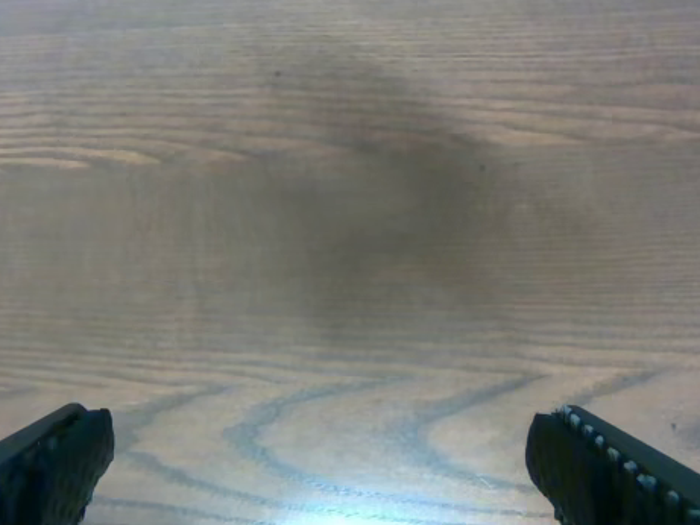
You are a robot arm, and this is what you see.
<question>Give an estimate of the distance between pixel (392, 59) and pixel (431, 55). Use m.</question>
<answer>0.034</answer>
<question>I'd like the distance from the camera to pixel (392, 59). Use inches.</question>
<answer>16.8</answer>
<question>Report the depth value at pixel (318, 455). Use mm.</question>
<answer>334</answer>
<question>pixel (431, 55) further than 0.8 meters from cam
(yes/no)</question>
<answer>no</answer>
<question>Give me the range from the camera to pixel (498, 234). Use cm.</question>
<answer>37.9</answer>
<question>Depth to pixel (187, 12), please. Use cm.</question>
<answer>44.6</answer>
